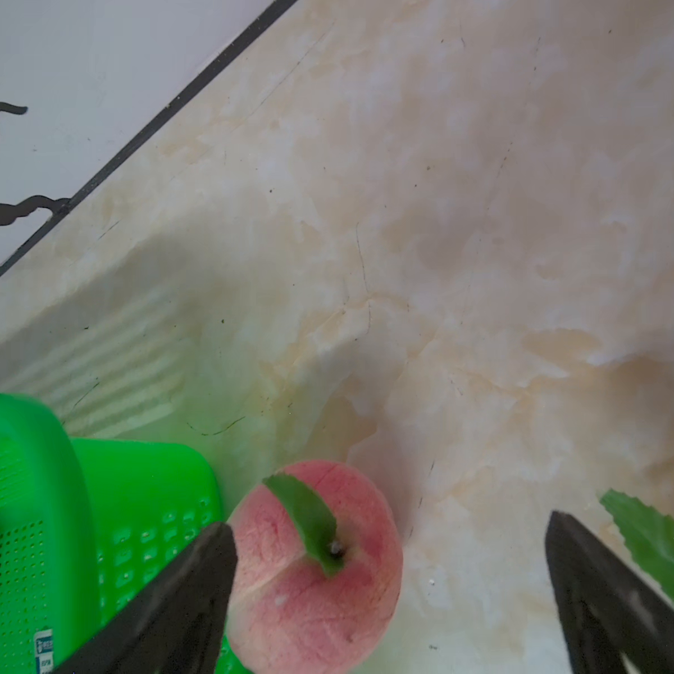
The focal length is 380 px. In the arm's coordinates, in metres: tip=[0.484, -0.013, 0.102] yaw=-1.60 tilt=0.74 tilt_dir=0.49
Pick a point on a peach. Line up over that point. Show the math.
Peach: at (306, 623)
Spot straight below the gripper: (465, 478)
Gap right in the image ~ -0.037 m
Gap up in the image ~ -0.034 m
Image right, in the arm's axes = (cos(yaw), sin(yaw)) = (cos(-1.60), sin(-1.60)) = (-0.029, -1.000)
Image up, in the arm's axes = (-sin(yaw), cos(yaw)) = (1.000, -0.029)
Move = gap right * image right + gap up * image up = -0.037 * (-0.029, -1.000) + (-0.034) * (1.000, -0.029) = (-0.033, 0.038) m
Goal = tip + move = (0.484, -0.013) + (-0.033, 0.038) = (0.451, 0.025) m
Distance to move = sqrt((-0.033)**2 + 0.038**2) = 0.050 m
Lined up to begin with (within 0.02 m)? 0.050 >= 0.02, so no
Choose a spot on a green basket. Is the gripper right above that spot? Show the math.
Green basket: at (77, 515)
Spot straight below the gripper: (465, 478)
Gap right in the image ~ -0.112 m
Gap up in the image ~ -0.006 m
Image right, in the arm's axes = (cos(yaw), sin(yaw)) = (cos(-1.60), sin(-1.60)) = (-0.029, -1.000)
Image up, in the arm's axes = (-sin(yaw), cos(yaw)) = (1.000, -0.029)
Move = gap right * image right + gap up * image up = -0.112 * (-0.029, -1.000) + (-0.006) * (1.000, -0.029) = (-0.003, 0.112) m
Goal = tip + move = (0.484, -0.013) + (-0.003, 0.112) = (0.481, 0.099) m
Distance to move = sqrt((-0.003)**2 + 0.112**2) = 0.112 m
Lined up (within 0.02 m)? 0.112 >= 0.02, so no
